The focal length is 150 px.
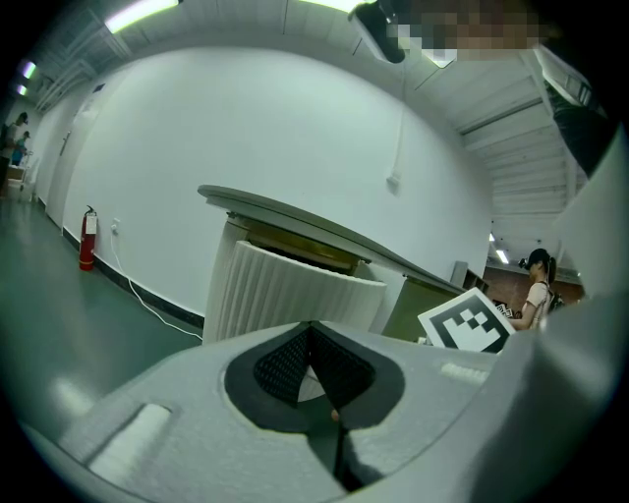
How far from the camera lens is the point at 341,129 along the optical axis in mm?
793

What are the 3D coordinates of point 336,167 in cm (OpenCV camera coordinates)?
(13.5, -49.0, 80.9)

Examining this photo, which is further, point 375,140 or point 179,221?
point 375,140

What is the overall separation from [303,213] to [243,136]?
90.8cm

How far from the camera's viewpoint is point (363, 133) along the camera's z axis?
823 mm

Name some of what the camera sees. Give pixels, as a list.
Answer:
- drawer [286,292]
- red fire extinguisher [86,240]

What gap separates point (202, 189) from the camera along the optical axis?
0.185m

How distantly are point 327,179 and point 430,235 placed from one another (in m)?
0.928

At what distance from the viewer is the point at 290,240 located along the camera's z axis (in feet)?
0.789

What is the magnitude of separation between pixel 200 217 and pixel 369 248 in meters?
0.866

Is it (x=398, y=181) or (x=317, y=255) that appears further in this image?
(x=398, y=181)

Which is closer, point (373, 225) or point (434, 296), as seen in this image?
point (434, 296)

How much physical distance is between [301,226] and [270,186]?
687 mm

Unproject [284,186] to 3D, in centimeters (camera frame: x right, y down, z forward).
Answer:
(-16.0, -34.7, 76.1)

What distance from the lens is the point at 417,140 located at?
920 millimetres

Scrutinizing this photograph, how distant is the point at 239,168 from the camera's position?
2.309ft

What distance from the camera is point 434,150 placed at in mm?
969

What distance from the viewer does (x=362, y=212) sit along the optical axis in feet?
2.828
